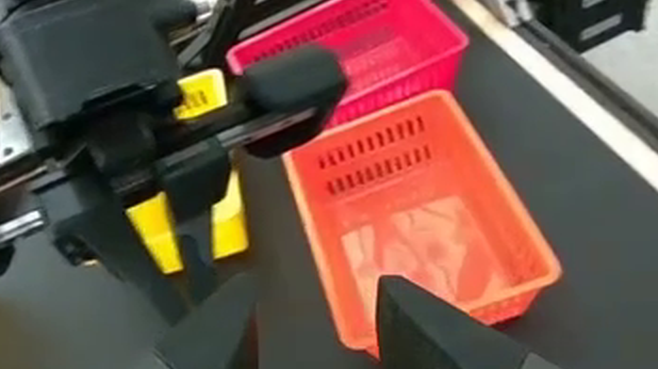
<question>How far forward is the orange basket at (419, 217), measured from the fingertips along where the gripper points? Measure in cm.</question>
<answer>Approx. 27.6 cm.</answer>
<question>How far must the arm move sideways so the gripper is aligned with the orange basket at (419, 217)? Measure in cm.</question>
<answer>Right 9.1 cm.</answer>
